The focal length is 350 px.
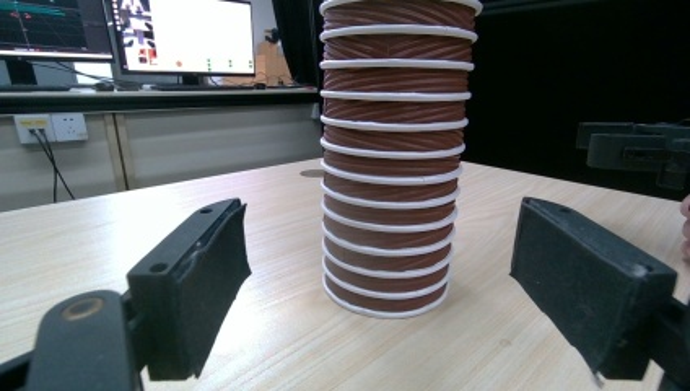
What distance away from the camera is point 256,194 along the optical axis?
44.6 cm

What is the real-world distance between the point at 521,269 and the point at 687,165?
0.208 metres

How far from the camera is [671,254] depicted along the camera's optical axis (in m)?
0.291

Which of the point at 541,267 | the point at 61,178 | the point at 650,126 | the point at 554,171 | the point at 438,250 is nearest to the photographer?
the point at 541,267

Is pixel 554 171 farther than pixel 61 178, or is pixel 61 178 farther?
pixel 61 178

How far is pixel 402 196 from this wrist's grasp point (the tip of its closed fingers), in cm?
8.0

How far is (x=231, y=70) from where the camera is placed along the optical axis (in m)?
1.713

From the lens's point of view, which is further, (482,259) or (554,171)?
(554,171)

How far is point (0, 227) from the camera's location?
0.335 meters

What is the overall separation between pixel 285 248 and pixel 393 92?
0.177 m

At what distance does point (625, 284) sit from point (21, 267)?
0.361 meters

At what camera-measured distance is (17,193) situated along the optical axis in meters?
1.097

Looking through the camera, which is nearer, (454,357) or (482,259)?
(454,357)

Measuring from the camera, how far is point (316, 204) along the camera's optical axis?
0.412m

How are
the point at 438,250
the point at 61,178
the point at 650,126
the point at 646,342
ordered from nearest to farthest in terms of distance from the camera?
the point at 646,342 → the point at 438,250 → the point at 650,126 → the point at 61,178

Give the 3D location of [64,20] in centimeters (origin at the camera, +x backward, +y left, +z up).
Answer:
(-133.0, 106.6, 66.6)

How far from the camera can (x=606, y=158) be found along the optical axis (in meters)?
0.242

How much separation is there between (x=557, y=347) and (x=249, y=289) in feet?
0.620

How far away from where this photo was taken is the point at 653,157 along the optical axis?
229 millimetres

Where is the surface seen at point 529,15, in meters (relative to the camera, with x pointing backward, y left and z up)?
(-0.829, -0.436, 0.427)

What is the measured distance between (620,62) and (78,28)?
1.761 m

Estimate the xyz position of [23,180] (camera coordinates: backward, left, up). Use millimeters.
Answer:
(-1101, 1011, 50)

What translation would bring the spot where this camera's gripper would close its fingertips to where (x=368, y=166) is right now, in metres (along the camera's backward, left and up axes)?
(-0.076, -0.003, 0.023)

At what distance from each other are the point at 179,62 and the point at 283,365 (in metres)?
1.710

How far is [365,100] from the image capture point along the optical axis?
0.584 feet

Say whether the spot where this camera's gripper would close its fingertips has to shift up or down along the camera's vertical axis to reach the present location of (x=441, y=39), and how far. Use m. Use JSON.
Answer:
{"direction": "up", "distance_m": 0.083}

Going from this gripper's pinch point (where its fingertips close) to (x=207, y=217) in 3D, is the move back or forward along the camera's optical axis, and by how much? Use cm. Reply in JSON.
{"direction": "back", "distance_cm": 2.6}
